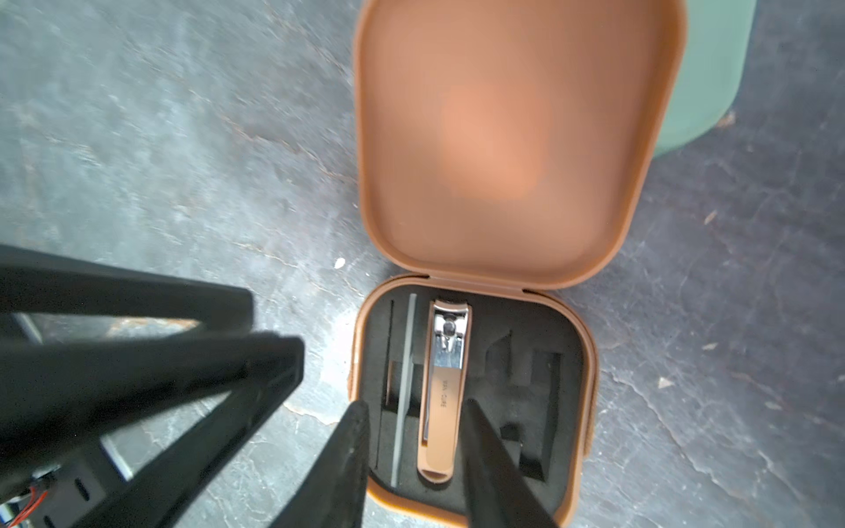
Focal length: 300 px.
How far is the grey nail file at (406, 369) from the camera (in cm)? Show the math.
Real size ≈ 8.9 cm
Edges: (395, 487), (414, 293)
Size in the image = √((414 - 395)² + (487 - 293)²) = 195 px
Distance from the camera = focal length · real size / size in the image = 300 · 8.9 / 195 = 13.7 cm
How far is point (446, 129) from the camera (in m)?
0.12
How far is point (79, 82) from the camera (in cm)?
19.8
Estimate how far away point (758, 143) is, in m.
0.13
